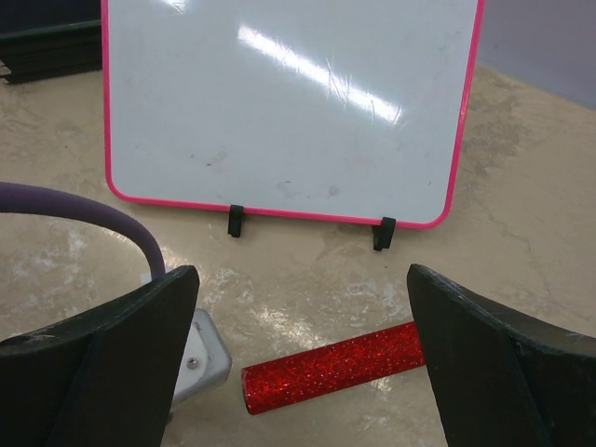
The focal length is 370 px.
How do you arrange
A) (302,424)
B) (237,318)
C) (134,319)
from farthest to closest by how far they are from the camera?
1. (237,318)
2. (302,424)
3. (134,319)

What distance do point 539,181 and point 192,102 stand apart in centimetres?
40.0

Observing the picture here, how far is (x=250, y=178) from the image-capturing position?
14.37 inches

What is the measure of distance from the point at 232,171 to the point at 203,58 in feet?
0.358

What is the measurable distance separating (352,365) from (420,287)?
203 mm

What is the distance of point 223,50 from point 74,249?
0.251 meters

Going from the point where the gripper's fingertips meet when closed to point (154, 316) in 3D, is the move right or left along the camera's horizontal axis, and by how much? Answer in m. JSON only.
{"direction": "left", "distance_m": 0.039}

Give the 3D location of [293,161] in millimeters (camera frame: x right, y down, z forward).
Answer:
(-11, -66, 360)

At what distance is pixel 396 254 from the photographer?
1.267ft

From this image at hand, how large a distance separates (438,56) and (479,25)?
4.2 centimetres

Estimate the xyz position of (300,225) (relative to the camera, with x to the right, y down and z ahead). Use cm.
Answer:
(-0.5, -0.4, 39.5)

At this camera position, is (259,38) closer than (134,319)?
No

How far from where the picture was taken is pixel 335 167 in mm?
359

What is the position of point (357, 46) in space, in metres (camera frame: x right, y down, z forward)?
(0.048, -0.169, 0.335)

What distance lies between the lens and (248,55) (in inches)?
13.45

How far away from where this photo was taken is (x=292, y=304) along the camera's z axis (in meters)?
0.362

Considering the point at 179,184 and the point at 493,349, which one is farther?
the point at 179,184

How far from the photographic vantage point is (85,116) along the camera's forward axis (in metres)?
0.440

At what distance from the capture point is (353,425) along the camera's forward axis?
1.058 feet

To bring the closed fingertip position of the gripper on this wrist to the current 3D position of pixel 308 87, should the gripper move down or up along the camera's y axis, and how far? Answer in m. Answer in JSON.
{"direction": "up", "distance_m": 0.152}

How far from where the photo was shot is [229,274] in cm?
37.1

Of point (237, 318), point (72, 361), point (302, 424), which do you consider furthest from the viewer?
point (237, 318)

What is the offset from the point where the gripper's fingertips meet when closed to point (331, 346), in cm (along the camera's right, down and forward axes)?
(2.4, 8.6, 17.5)

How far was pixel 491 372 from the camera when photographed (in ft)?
0.262

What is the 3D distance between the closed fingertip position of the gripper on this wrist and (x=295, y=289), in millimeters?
223

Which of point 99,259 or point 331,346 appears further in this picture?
point 99,259

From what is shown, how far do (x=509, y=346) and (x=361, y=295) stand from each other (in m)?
0.295
